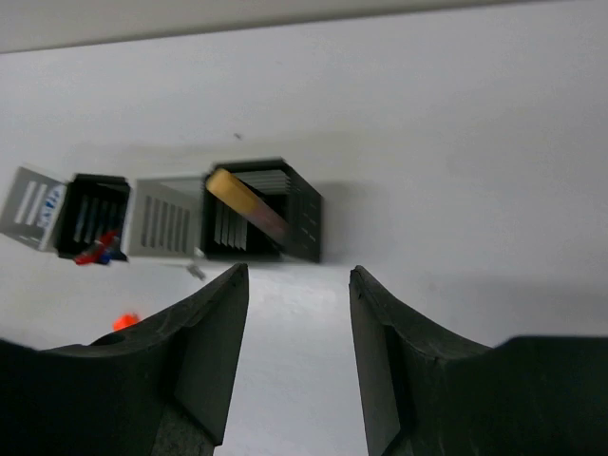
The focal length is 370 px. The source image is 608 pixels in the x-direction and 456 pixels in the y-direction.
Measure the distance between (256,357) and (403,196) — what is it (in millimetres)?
229

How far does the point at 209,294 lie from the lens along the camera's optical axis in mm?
110

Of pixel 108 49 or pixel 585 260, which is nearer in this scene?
pixel 585 260

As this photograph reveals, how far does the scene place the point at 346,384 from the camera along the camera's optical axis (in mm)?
363

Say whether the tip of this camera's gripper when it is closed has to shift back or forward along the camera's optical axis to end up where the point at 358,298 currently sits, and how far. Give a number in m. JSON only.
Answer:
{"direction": "back", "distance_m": 0.030}

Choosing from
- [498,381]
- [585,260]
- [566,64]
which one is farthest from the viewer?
[566,64]

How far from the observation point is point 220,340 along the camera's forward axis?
10.5cm

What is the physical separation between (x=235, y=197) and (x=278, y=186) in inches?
1.75

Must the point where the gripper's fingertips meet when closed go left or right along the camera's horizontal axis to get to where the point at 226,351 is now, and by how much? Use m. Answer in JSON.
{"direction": "left", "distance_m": 0.020}

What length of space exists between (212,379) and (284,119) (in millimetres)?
374

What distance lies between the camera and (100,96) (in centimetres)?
52.8

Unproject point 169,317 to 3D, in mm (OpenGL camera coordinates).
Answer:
(-35, -23, -91)

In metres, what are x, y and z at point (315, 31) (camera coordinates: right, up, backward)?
(0.004, 0.229, -0.439)

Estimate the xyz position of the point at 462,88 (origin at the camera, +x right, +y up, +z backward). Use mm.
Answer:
(153, 139, -378)

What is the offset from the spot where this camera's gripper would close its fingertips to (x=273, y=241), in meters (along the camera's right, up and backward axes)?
(-0.034, 0.002, -0.230)

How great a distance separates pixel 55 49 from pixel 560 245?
726mm

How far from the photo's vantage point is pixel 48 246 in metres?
0.37

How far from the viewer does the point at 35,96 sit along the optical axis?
0.57 meters

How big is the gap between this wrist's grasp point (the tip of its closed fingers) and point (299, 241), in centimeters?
16.7

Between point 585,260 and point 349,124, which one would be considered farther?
point 349,124

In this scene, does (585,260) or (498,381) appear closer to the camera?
(498,381)

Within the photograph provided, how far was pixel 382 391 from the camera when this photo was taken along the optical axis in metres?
0.08

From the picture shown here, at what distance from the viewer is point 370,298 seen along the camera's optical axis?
10.5cm

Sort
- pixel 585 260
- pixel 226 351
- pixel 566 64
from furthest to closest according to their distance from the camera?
1. pixel 566 64
2. pixel 585 260
3. pixel 226 351

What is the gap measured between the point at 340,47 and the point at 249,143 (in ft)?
0.50

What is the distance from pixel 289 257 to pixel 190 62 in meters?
0.33

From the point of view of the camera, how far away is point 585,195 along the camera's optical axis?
329 millimetres
